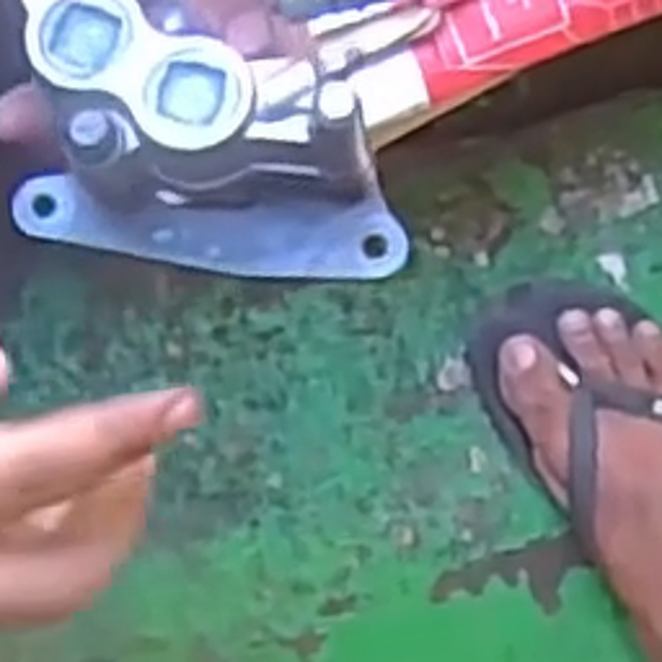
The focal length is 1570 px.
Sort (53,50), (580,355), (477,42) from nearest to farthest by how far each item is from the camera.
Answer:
1. (53,50)
2. (477,42)
3. (580,355)

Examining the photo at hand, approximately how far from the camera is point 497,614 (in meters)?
0.871

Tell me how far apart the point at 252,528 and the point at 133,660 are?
96 mm

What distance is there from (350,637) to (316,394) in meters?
0.132

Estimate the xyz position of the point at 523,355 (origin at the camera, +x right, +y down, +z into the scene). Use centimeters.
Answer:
(10.0, 1.3, 83.8)

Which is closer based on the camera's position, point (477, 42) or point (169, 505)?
point (477, 42)

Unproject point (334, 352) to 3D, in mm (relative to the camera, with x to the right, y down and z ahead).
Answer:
(2, 12, 871)

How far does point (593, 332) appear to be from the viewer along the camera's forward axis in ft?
2.785

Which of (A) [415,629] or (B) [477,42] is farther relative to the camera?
(A) [415,629]

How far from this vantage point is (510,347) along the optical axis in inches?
33.05

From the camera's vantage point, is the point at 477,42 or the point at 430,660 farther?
the point at 430,660

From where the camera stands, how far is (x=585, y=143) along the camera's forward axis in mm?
897

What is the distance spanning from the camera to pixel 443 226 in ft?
2.893

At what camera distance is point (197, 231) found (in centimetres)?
44.5

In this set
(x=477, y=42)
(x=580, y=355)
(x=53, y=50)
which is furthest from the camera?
(x=580, y=355)

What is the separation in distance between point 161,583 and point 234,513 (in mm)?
56

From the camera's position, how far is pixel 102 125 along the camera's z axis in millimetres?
410

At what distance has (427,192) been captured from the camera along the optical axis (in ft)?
2.904

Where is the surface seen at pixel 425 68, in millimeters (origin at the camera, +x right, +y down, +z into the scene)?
(43, -120, 724)

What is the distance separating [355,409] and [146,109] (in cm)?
47.0

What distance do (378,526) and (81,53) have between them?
1.597ft

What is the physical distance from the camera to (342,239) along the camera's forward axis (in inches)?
17.45

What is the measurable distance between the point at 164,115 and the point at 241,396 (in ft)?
1.507
